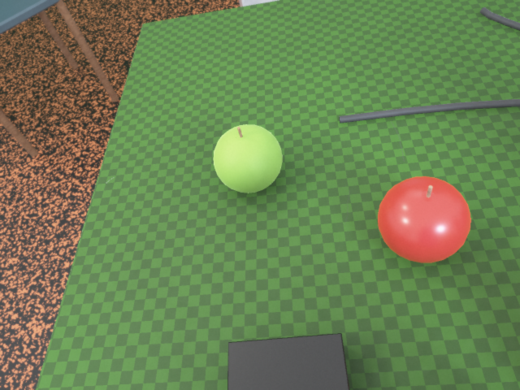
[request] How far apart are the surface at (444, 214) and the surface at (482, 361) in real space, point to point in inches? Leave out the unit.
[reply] 3.7
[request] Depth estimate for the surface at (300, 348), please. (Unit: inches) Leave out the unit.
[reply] 10.4
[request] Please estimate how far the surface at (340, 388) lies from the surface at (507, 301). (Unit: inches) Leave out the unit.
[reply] 5.2
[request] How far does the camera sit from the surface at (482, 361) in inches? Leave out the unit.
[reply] 10.4
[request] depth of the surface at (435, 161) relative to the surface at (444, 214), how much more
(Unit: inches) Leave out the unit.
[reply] 3.6
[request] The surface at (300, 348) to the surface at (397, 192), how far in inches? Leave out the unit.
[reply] 4.9
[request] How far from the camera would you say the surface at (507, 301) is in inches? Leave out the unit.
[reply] 11.1
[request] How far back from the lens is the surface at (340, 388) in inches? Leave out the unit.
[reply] 9.7
